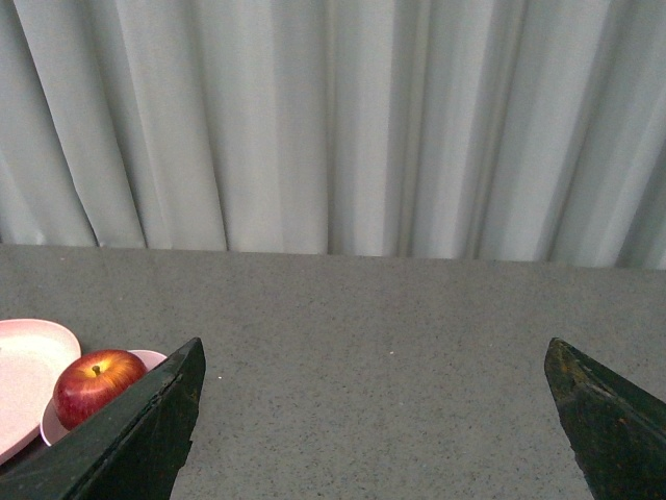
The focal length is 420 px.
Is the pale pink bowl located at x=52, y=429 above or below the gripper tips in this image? below
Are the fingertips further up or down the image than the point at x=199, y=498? up
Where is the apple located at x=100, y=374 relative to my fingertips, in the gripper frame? 21.7 centimetres left / 20.6 centimetres down / 18.8 centimetres forward
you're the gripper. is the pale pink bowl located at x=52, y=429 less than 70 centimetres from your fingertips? yes
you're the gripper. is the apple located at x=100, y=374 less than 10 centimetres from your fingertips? no
